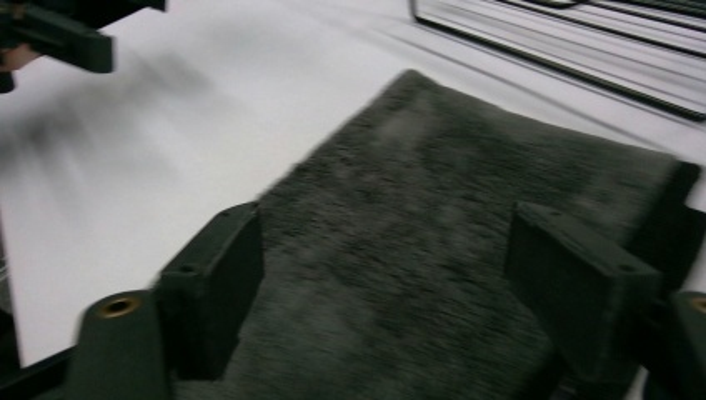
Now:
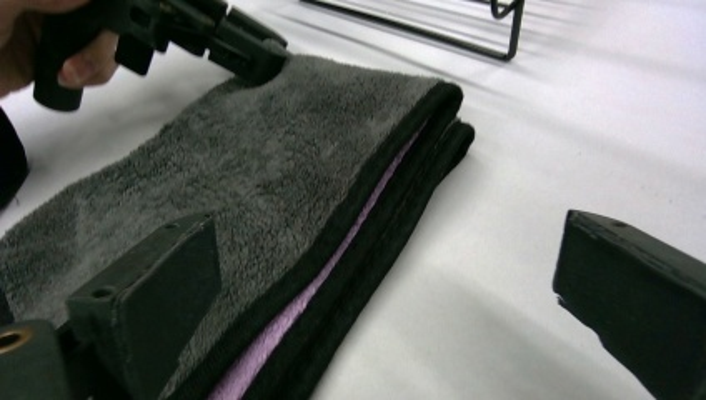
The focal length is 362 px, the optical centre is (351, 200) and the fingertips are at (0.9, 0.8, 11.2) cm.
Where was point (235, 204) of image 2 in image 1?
[418, 287]
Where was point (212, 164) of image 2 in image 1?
[371, 225]
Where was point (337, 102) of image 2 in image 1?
[526, 166]
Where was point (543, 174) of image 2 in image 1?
out of view
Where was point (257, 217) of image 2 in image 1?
[453, 311]
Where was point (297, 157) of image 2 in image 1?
[491, 235]
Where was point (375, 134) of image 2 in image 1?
[605, 221]
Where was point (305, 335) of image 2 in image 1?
out of view
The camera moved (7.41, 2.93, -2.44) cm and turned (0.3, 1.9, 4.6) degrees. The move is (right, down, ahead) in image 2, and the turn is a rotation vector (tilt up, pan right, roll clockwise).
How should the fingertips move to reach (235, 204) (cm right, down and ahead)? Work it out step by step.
Same point in image 1: (418, 287)
Lens distortion: small
Without the rotation = (418, 287) rotated by (-0.3, -1.9, -4.6) degrees = (413, 283)
Parallax in x = 413 - 235 = 178 px
Pixels from centre = 413 - 351 = 62 px
Depth = (focal length · move right - pixels from centre · move ahead) / parallax = (362 · 7.41 - 62 · (-2.44)) / 178 = (2682.42 - (-151.28)) / 178 = 2833.7 / 178 = 15.9 cm
Right of the camera = (x - centre x) · depth / focal length = (235 - 351) · 15.9 / 362 = -5.1 cm
Down from the camera = (y - centre y) · depth / focal length = (204 - 200) · 15.9 / 362 = 0.2 cm
Offset = (right, down, depth) - fingertips = (-5.1, 0.2, 15.9) - (0.9, 0.8, 11.2) = (-6.0, -0.6, 4.7) cm
Would the fingertips close on that exact spot? no
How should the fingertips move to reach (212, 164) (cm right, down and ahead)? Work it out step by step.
Same point in image 1: (371, 225)
Lens distortion: small
Without the rotation = (371, 225) rotated by (-0.3, -1.9, -4.6) degrees = (361, 226)
Parallax in x = 361 - 212 = 149 px
Pixels from centre = 361 - 351 = 10 px
Depth = (focal length · move right - pixels from centre · move ahead) / parallax = (362 · 7.41 - 10 · (-2.44)) / 149 = (2682.42 - (-24.4)) / 149 = 2706.82 / 149 = 18.2 cm
Right of the camera = (x - centre x) · depth / focal length = (212 - 351) · 18.2 / 362 = -7.0 cm
Down from the camera = (y - centre y) · depth / focal length = (164 - 200) · 18.2 / 362 = -1.8 cm
Offset = (right, down, depth) - fingertips = (-7.0, -1.8, 18.2) - (0.9, 0.8, 11.2) = (-7.9, -2.6, 7.0) cm
Would the fingertips close on that exact spot? no
